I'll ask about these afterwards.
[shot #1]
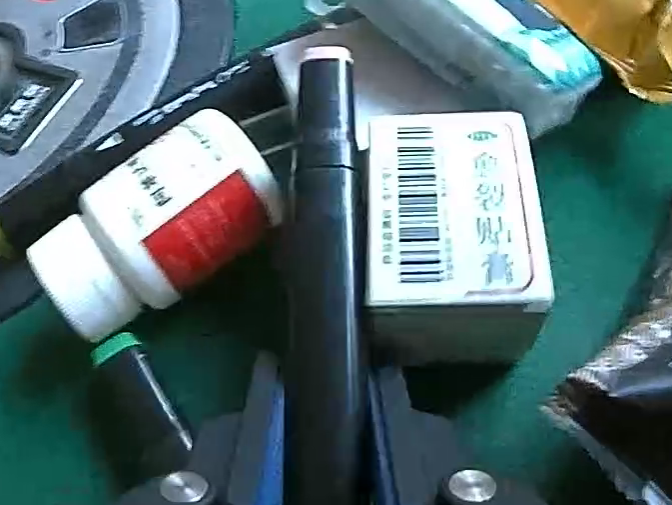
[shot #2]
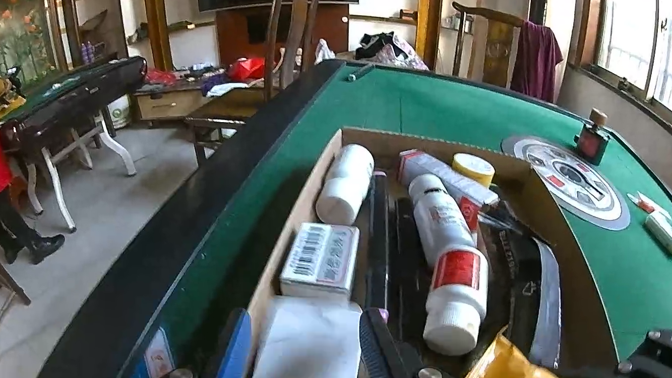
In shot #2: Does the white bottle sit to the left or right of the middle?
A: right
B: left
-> A
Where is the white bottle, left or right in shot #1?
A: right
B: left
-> B
